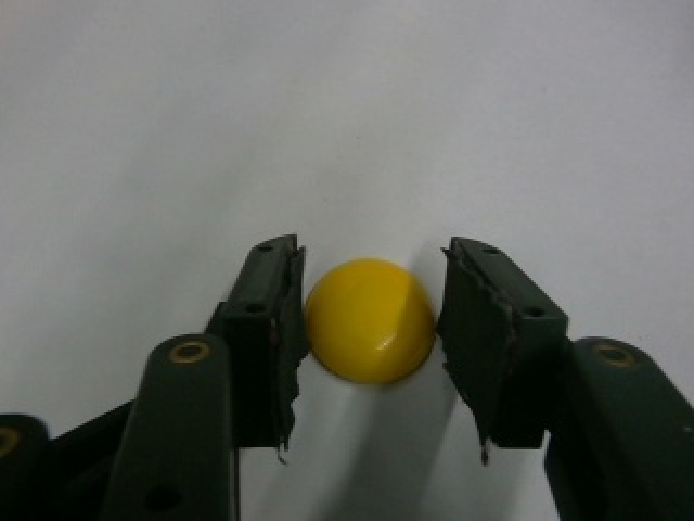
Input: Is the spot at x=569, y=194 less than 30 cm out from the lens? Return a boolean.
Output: true
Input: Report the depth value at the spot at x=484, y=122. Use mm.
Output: 134 mm
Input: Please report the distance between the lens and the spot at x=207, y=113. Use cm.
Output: 13.1 cm
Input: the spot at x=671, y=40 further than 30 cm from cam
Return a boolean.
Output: false
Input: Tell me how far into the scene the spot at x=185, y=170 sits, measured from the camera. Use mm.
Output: 124 mm
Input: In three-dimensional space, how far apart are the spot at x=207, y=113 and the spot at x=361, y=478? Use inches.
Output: 4.0 in
